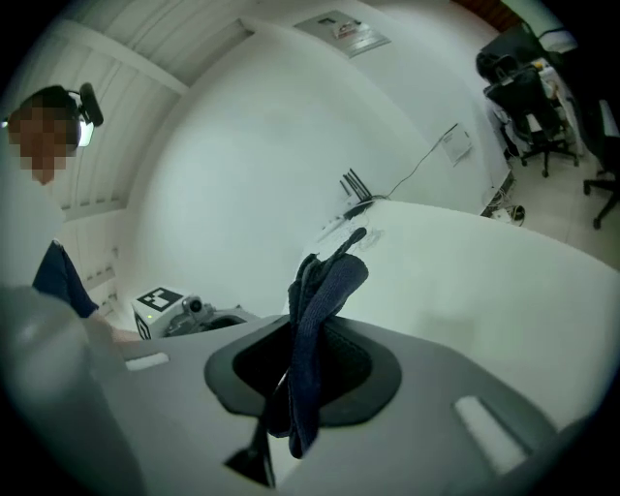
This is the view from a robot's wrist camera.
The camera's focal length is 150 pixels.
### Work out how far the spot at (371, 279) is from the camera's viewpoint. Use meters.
0.324

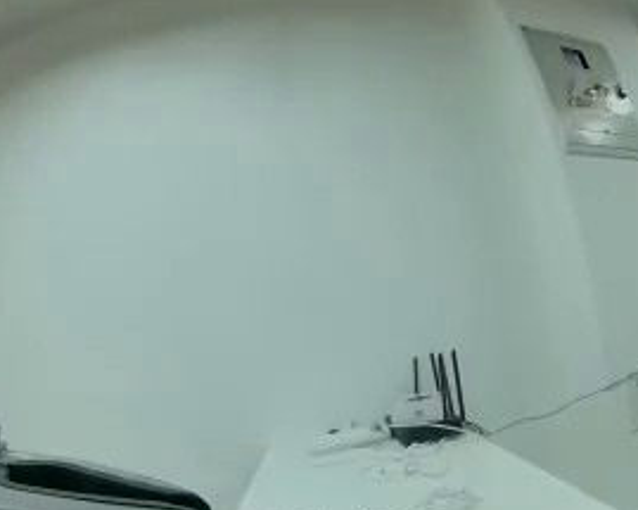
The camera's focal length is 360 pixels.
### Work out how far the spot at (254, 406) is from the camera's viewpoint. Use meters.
1.036

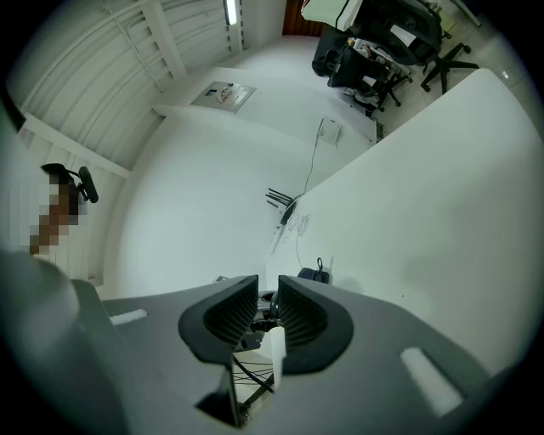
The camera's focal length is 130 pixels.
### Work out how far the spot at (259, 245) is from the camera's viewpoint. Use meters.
1.093

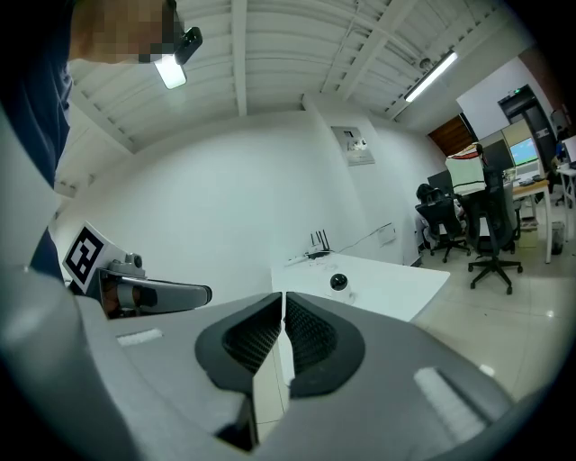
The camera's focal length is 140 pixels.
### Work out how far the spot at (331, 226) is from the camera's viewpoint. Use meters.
1.484

